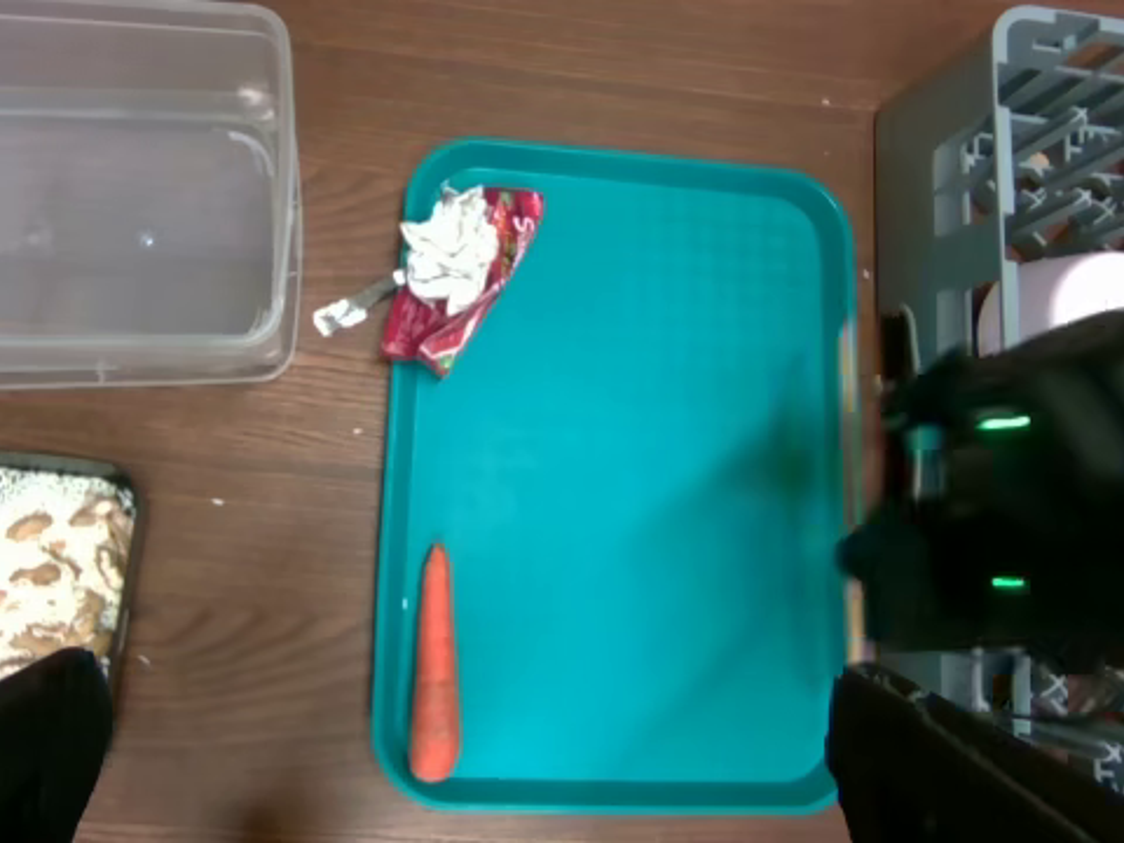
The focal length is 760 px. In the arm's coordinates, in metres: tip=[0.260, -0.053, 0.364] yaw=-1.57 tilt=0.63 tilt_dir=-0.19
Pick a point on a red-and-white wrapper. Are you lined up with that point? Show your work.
Red-and-white wrapper: pixel (429, 336)
Going straight down, the gripper lands at: (384, 581)
Error right in the picture: about 0.022 m
Error up in the picture: about 0.145 m
Picture right, in the arm's axes = (cos(yaw), sin(yaw)) = (cos(-1.57), sin(-1.57)) = (0.001, -1.000)
Picture up, in the arm's axes = (-sin(yaw), cos(yaw)) = (1.000, 0.001)
Move = error right * picture right + error up * picture up = 0.022 * (0.001, -1.000) + 0.145 * (1.000, 0.001) = (0.145, -0.022) m
Goal = tip + move = (0.260, -0.053) + (0.145, -0.022) = (0.405, -0.075) m
Length of the move = sqrt(0.145^2 + (-0.022)^2) = 0.147 m
Lined up (within 0.02 m)? 0.147 >= 0.02, so no
